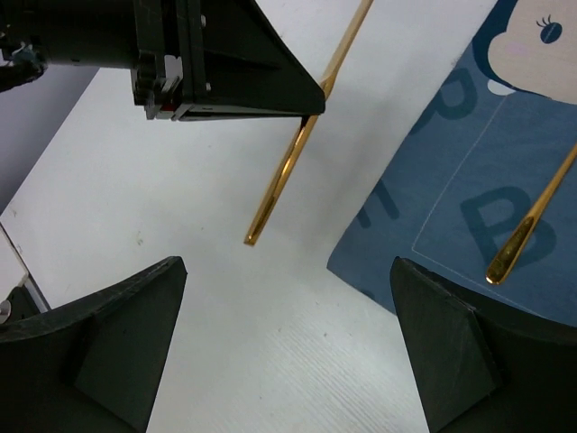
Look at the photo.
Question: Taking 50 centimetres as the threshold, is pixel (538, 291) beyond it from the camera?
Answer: No.

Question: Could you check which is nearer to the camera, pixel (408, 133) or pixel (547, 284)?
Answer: Pixel (547, 284).

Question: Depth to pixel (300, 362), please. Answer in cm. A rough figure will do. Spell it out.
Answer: Twenty-seven centimetres.

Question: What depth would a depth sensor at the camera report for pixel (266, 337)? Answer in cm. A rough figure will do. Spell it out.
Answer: Twenty-nine centimetres.

